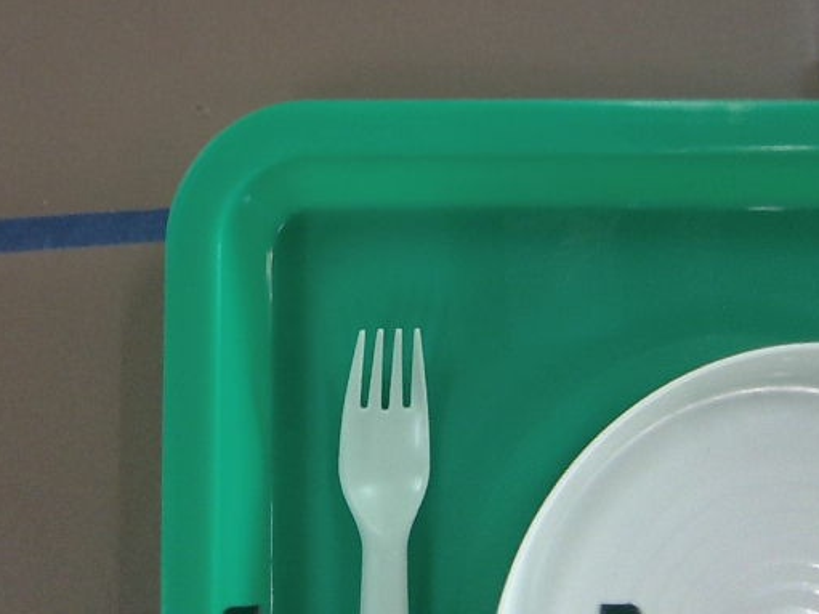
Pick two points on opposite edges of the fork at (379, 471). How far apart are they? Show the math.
Physical span: about 2.5 cm
Opposite edges: (338, 471), (428, 471)
Span in pixels = 428 - 338 = 90 px
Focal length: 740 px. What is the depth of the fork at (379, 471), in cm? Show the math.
Distance = focal length * physical span / span in pixels = 740 * 2.5 / 90 = 20.6 cm
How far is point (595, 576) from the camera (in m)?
0.207
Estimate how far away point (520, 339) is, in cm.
22.1
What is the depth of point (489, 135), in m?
0.193
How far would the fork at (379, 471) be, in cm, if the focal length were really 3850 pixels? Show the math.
Distance = focal length * physical span / span in pixels = 3850 * 2.5 / 90 = 106.9 cm
